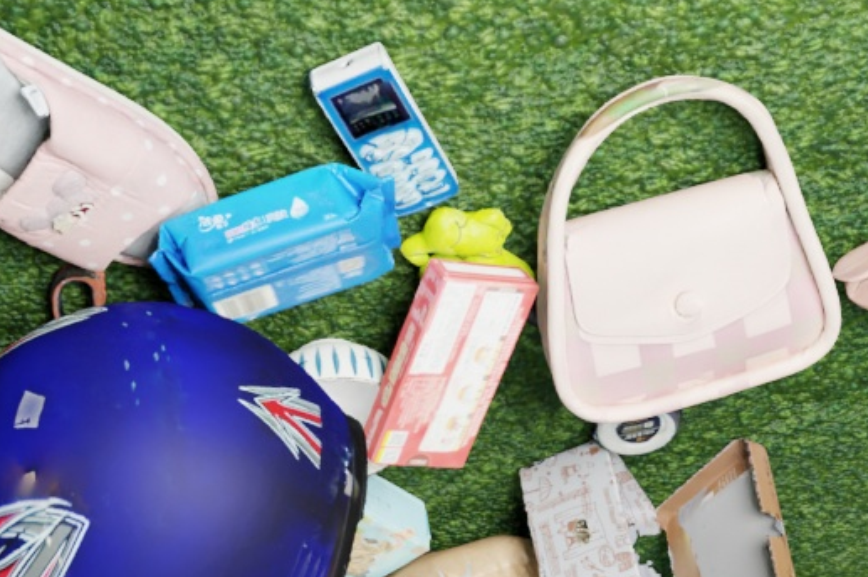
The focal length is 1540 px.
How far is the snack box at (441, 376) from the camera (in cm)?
103.8
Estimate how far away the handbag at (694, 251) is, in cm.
99.2
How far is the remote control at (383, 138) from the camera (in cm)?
94.3
